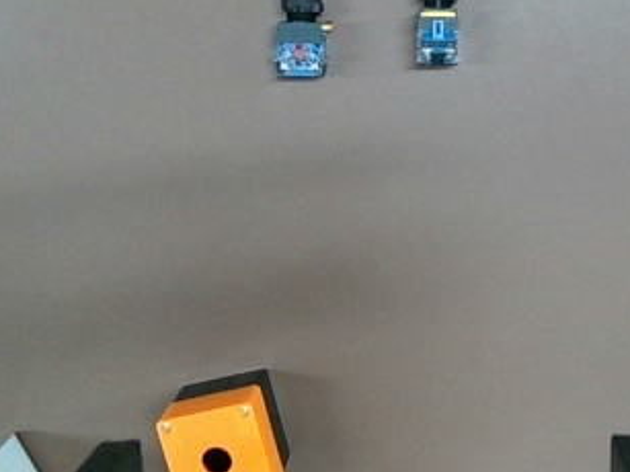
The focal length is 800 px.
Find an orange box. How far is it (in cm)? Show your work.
Position in the image: (222, 444)
Opposite edges: (167, 463), (277, 438)
Apparent size = √((277 − 167)² + (463 − 438)²) = 113 px
True size ≈ 8.1 cm
Depth = focal length × true size / apparent size = 800 × 8.1 / 113 = 57.3 cm
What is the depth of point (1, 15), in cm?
58.8
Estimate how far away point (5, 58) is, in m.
0.593
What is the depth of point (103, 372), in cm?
63.2
